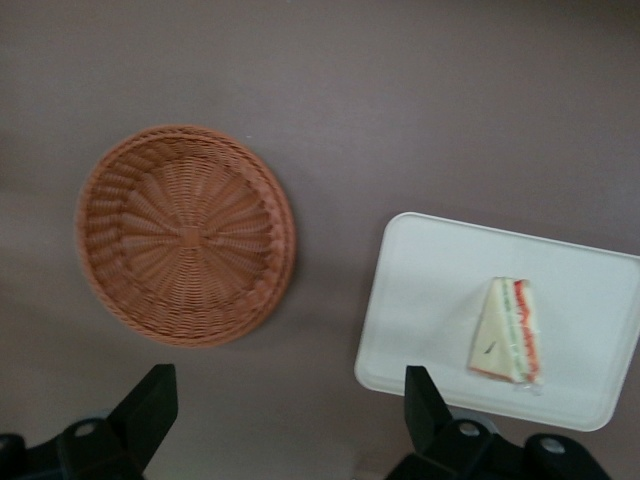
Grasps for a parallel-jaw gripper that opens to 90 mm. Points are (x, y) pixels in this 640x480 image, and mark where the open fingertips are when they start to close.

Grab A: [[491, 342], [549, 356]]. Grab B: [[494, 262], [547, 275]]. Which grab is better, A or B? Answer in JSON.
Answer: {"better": "A", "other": "misses"}

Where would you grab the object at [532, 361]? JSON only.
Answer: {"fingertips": [[487, 377], [545, 362]]}

